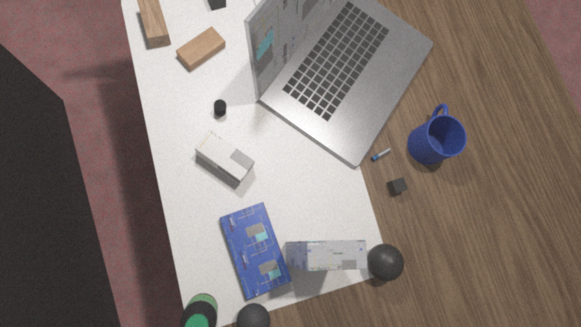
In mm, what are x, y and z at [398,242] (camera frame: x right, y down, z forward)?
(211, 154, 708)

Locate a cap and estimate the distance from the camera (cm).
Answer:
(220, 108), 66.8 cm

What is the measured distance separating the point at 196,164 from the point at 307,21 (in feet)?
1.137

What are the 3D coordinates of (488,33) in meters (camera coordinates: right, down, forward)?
(0.471, -0.309, 0.860)

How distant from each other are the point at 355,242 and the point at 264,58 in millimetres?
336

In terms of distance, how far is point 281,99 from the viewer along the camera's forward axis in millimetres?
714

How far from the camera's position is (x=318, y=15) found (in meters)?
0.738

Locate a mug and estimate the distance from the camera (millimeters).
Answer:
(439, 136), 771 millimeters

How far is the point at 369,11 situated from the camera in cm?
79.6

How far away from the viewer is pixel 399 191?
70.3 centimetres

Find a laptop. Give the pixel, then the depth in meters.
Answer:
[332, 67], 0.749 meters

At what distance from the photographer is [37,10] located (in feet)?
4.560

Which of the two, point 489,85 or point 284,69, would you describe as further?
point 489,85

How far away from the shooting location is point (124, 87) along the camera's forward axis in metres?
1.387

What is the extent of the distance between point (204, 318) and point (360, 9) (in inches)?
26.79

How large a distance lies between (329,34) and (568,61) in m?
1.699

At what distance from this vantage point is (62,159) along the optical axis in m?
1.146

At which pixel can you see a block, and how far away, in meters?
(201, 48), 0.694 meters

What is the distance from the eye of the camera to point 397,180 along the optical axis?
27.85 inches

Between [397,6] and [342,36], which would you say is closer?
[342,36]

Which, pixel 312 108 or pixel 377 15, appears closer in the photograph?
pixel 312 108
